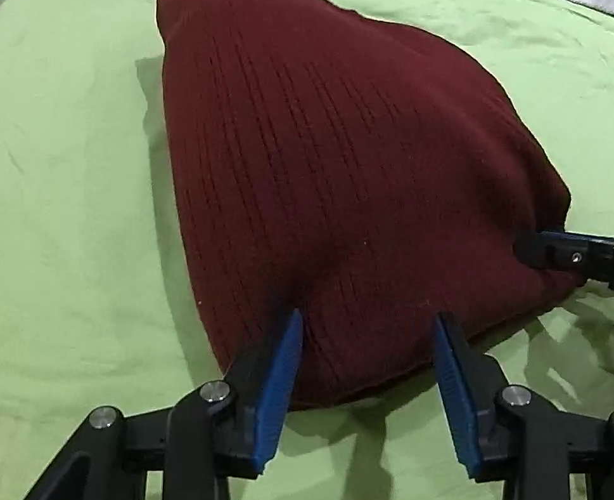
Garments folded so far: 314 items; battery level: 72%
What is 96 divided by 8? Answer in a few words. 12
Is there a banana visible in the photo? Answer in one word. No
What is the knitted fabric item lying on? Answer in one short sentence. It is lying on a light green sheet.
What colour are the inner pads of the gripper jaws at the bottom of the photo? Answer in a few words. Blue
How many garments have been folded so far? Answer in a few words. 314 items
Which is farther from the spot the photo was taken from, point (380, 367) or point (516, 34)? point (516, 34)
